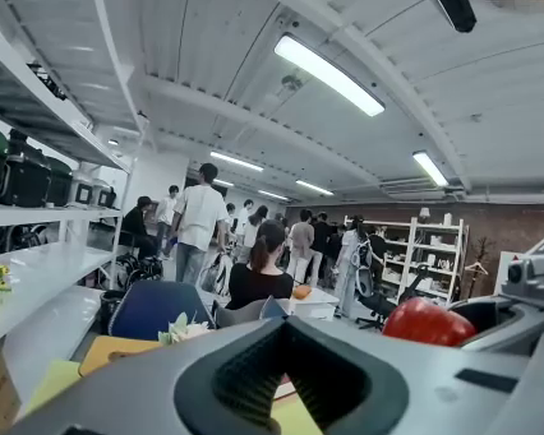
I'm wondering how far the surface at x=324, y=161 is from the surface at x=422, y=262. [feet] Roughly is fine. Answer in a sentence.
That's roughly 10 ft.
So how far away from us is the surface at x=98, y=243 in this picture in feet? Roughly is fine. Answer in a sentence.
The depth is 11 ft.
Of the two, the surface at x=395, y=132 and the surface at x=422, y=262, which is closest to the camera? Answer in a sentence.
It's the surface at x=395, y=132.
